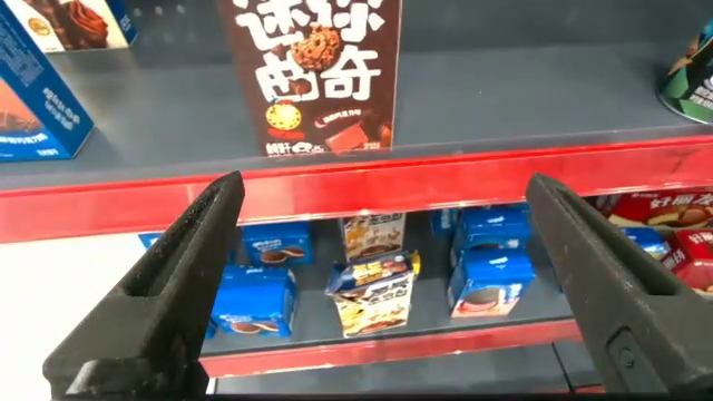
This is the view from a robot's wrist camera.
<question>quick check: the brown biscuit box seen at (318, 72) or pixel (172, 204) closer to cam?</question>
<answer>The brown biscuit box seen at (318, 72).</answer>
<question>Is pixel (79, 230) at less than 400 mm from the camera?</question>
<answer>Yes.</answer>
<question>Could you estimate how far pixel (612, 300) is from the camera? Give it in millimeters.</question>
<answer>82 mm.</answer>
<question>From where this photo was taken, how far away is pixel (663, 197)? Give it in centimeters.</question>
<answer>61.2 cm.</answer>
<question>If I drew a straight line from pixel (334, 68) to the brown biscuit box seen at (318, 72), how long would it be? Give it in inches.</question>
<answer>0.4 in.</answer>
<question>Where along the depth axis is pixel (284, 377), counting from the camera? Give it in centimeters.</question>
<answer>82.2 cm.</answer>
